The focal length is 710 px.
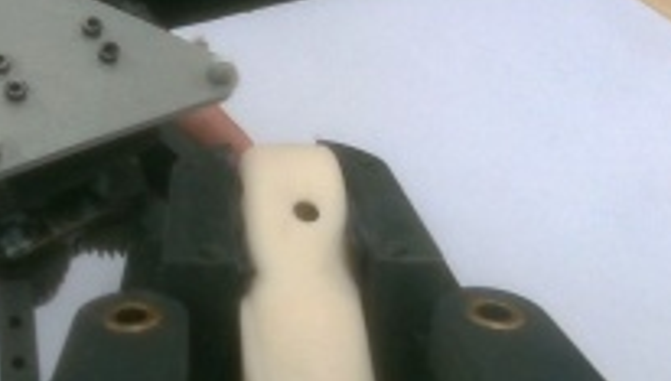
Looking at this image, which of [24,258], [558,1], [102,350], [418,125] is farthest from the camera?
[558,1]

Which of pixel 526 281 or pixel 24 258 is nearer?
pixel 24 258

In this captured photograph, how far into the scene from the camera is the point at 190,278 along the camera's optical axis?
80mm

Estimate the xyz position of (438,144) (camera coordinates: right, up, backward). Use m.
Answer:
(0.055, 0.026, -0.408)

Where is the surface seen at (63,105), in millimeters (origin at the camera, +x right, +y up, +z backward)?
(-56, 17, -139)

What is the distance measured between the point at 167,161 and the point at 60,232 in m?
0.035

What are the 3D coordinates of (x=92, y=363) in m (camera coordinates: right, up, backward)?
(-0.023, -0.016, -0.065)

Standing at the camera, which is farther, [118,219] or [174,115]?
[118,219]

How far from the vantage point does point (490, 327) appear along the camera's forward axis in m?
0.077

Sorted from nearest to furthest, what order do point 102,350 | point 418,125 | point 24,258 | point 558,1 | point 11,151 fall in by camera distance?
point 102,350, point 11,151, point 24,258, point 418,125, point 558,1

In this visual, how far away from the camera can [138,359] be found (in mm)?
66

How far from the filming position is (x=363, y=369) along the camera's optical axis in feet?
0.266

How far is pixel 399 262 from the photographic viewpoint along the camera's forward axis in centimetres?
8.5

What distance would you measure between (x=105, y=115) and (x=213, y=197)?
5.9 centimetres

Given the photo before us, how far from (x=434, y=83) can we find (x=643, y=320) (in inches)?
7.21

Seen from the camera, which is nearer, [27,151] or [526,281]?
[27,151]

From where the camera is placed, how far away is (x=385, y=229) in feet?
0.300

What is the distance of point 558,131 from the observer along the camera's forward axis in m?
0.417

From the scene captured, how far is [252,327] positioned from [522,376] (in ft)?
0.098

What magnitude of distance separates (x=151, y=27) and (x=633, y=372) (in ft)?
0.819

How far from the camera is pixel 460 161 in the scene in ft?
1.312

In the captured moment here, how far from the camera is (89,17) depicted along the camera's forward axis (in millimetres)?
142
